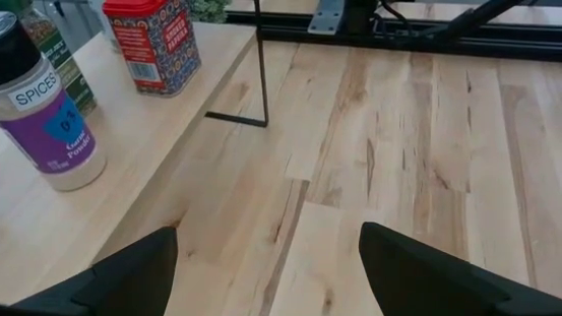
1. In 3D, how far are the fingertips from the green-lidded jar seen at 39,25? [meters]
The gap from the gripper tips to the green-lidded jar seen at 39,25 is around 0.249 m.
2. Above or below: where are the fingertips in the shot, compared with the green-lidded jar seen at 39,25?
In the shot, the fingertips are below the green-lidded jar seen at 39,25.
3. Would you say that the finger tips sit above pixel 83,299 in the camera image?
Yes.
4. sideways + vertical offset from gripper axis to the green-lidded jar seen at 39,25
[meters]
To line the gripper up with the green-lidded jar seen at 39,25 in its own frame, it should move 0.160 m left and 0.085 m up.
